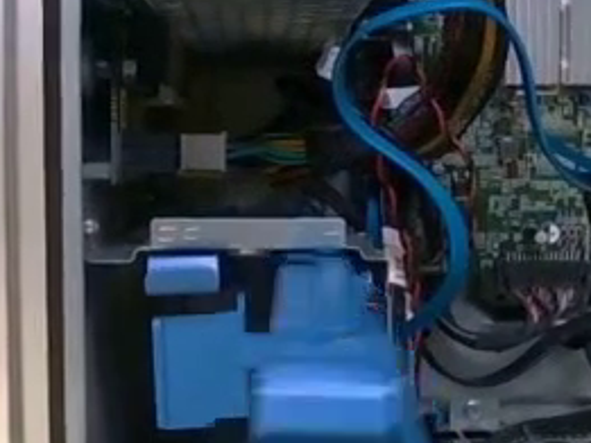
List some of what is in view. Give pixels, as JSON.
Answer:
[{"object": "looping bright blue cable", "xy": [433, 7]}]

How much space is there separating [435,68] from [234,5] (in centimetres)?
9.6

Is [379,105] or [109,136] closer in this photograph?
[109,136]

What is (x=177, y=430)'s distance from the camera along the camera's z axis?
8.04 inches

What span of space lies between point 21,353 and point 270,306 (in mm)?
175

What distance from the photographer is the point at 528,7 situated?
328mm

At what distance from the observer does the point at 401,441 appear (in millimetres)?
110

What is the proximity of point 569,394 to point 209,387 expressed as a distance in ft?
0.66

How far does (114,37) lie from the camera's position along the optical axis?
0.21 meters

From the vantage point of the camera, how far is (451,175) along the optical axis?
0.34 meters

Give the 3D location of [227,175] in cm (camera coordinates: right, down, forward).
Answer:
(-2.0, -1.4, 26.7)

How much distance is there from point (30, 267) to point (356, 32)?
0.18 metres

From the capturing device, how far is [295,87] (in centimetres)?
32.2

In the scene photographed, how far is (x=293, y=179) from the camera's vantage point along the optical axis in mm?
290

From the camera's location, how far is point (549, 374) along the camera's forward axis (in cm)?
35.7

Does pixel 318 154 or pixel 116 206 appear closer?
pixel 116 206

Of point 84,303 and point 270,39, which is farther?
point 270,39

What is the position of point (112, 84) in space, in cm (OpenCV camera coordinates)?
(-4.4, -3.3, 21.3)
